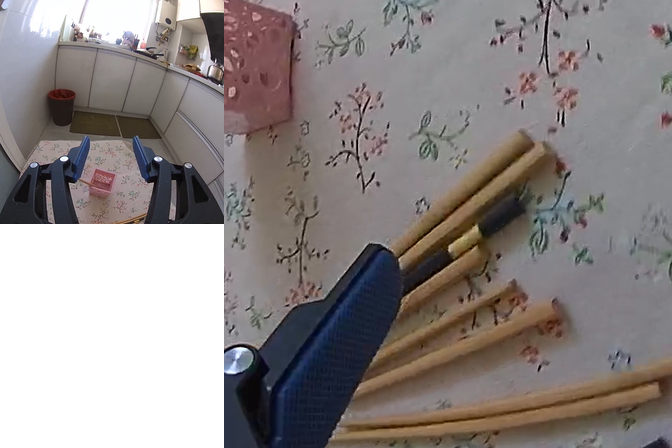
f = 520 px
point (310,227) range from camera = 309mm
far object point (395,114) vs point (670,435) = point (395,114)
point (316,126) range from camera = 303mm
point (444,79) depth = 241mm
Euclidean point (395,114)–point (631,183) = 127mm
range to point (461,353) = 241mm
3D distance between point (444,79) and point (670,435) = 186mm
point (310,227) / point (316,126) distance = 58mm
